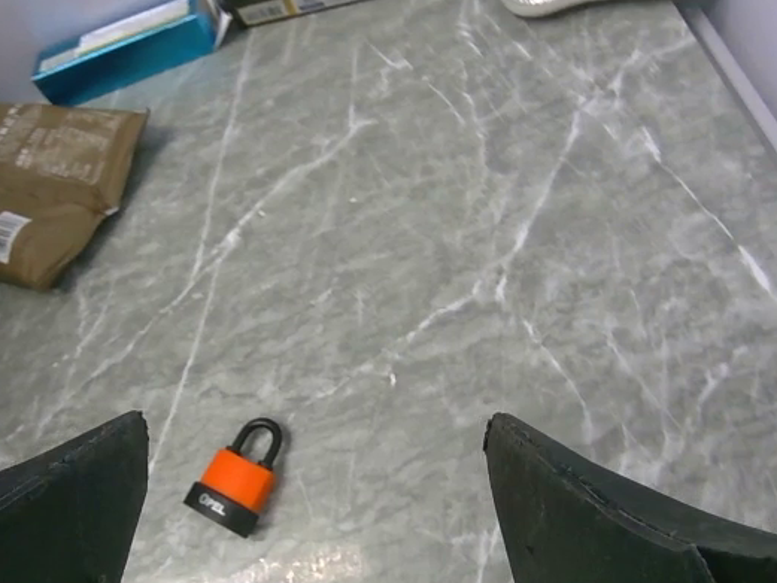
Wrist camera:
width of the padlock less than 2 cm? Return JSON. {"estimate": false}
In which horizontal direction must the padlock be translated to be centred in the frame? Return JSON. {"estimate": "right"}
